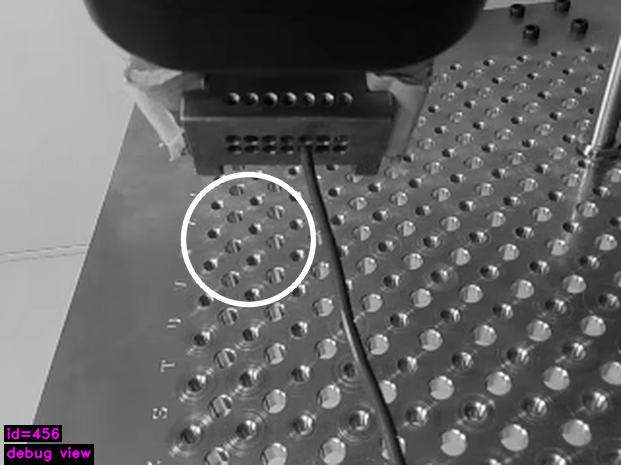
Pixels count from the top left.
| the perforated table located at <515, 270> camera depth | 25 centimeters |
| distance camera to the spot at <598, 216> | 26 centimeters |
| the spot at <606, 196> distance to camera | 27 centimeters |
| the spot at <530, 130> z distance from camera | 31 centimeters |
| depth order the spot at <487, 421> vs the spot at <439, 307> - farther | the spot at <439, 307> |
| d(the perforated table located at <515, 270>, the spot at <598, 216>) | 5 centimeters |
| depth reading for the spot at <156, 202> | 30 centimeters |
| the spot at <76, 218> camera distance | 117 centimeters |
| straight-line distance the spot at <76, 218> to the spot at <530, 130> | 104 centimeters |
